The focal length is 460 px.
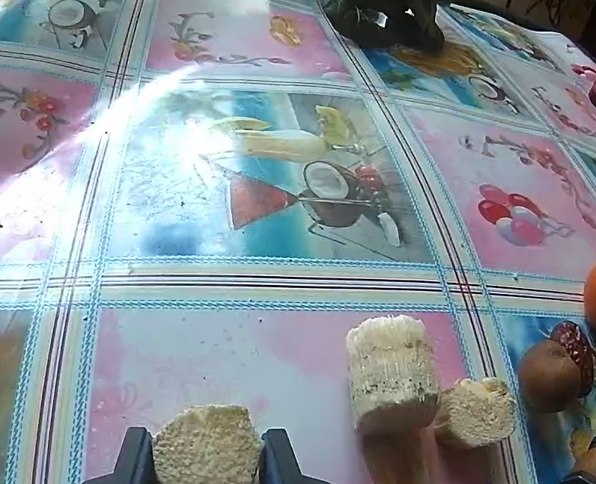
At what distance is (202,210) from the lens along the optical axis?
0.18 metres

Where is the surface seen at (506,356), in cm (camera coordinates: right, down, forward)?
(8.2, 4.0, 16.3)

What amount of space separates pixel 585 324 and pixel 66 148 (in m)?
0.26

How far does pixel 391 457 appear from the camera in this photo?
5.04 inches

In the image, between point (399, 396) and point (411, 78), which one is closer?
point (399, 396)

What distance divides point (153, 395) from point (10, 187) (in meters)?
0.12

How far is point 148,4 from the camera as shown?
0.924ft

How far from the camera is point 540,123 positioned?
1.037 ft

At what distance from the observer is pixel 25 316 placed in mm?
136

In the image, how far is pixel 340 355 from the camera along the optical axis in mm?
148

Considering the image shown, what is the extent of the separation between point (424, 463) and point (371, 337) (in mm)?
45

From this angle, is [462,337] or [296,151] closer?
[462,337]

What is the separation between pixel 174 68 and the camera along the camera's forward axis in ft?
0.84

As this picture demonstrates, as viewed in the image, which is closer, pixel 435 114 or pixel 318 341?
pixel 318 341

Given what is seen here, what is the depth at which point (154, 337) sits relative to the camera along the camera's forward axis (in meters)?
0.14

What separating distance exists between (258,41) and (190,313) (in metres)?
0.23

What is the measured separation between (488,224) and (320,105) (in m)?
0.11

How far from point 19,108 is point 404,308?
20.4cm

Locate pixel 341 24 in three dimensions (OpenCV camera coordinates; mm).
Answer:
(40, -168, 328)

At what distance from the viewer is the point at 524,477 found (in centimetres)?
13.1

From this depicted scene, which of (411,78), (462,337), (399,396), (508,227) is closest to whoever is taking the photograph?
(399,396)

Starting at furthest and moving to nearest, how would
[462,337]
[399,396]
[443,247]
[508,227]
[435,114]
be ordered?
1. [435,114]
2. [508,227]
3. [443,247]
4. [462,337]
5. [399,396]

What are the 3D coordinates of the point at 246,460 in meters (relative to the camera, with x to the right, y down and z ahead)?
(-0.011, 0.053, 0.104)
